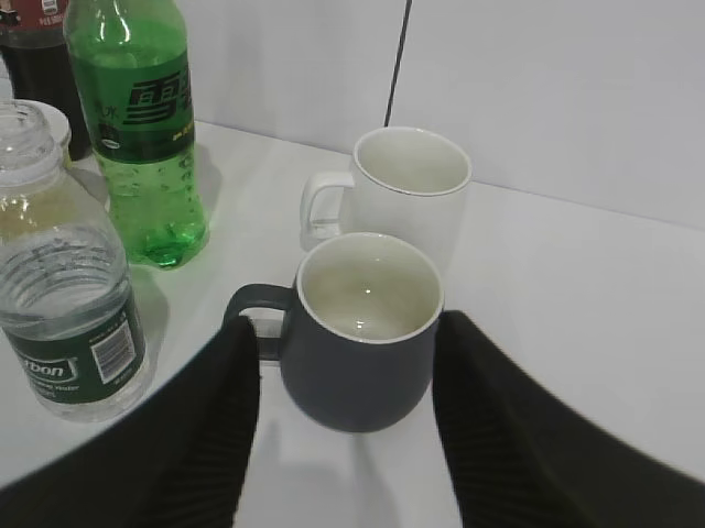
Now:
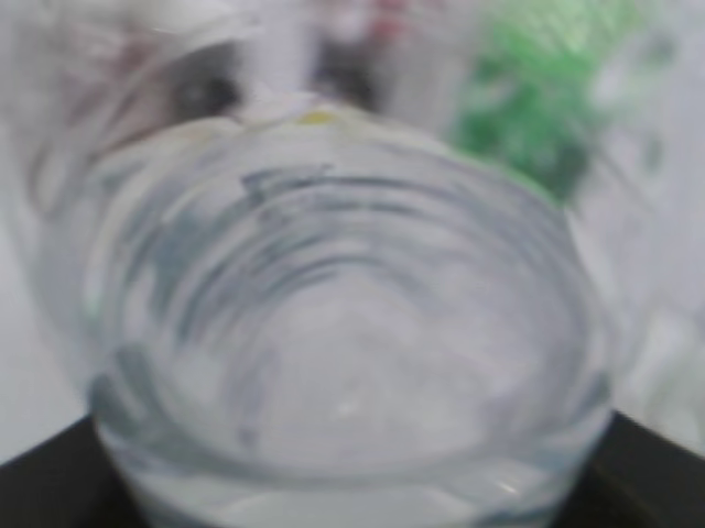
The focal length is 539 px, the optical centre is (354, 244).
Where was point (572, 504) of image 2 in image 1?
on the gripper
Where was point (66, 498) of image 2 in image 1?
on the gripper
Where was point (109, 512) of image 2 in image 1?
on the gripper
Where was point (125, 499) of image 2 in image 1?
on the gripper
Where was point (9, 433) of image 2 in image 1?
out of view
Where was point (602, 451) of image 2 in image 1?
on the gripper
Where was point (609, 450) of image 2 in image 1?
on the gripper
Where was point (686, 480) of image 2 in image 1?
on the gripper
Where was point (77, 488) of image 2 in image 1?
on the gripper
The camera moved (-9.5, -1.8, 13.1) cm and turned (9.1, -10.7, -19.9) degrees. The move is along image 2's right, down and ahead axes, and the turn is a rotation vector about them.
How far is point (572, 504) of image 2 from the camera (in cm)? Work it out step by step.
In image 1: it moves with the camera, so can't triangulate
Depth ≈ 6.1 cm
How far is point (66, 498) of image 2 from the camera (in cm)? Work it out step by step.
In image 1: it moves with the camera, so can't triangulate
Depth ≈ 6.0 cm
